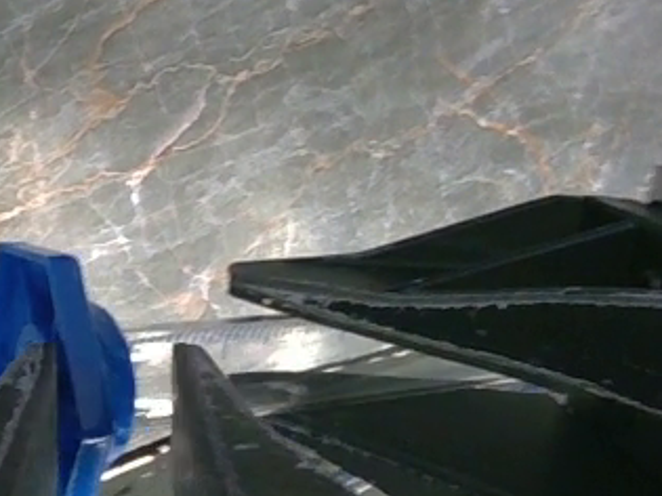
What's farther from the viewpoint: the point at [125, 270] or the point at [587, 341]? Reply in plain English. The farther one is the point at [125, 270].
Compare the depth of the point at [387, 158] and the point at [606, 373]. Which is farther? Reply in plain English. The point at [387, 158] is more distant.
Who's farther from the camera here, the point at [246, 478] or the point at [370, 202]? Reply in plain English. It's the point at [370, 202].
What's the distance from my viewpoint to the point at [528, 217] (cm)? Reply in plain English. The depth is 20.9 cm.
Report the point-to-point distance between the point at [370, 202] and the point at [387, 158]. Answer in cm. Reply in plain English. I get 1.7 cm.
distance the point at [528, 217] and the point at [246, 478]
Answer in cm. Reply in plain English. Close to 13.3 cm.
